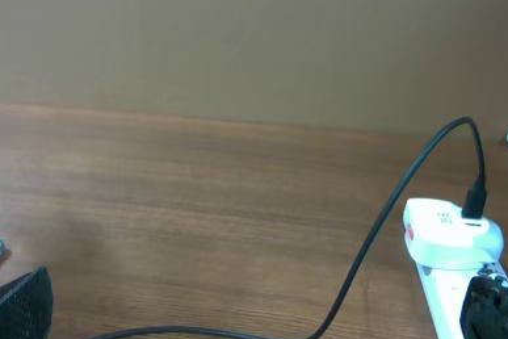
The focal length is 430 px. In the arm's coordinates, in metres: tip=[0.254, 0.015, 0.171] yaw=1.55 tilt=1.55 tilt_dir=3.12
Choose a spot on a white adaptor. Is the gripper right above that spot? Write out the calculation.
White adaptor: at (453, 243)
Going straight down, the gripper lands: below the picture
Error right in the picture ≈ 0.156 m
Error up in the picture ≈ 0.187 m
Picture right, in the arm's axes = (cos(yaw), sin(yaw)) = (cos(1.55), sin(1.55)) = (0.021, 1.000)
Picture up, in the arm's axes = (-sin(yaw), cos(yaw)) = (-1.000, 0.021)
Move = error right × picture right + error up × picture up = 0.156 × (0.021, 1.000) + 0.187 × (-1.000, 0.021) = (-0.184, 0.160) m
New position = tip + move = (0.254, 0.015) + (-0.184, 0.160) = (0.070, 0.175) m
Distance to move = √((-0.184)² + 0.160²) = 0.244 m
Lined up (within 0.02 m)? 0.244 ≥ 0.02, so no
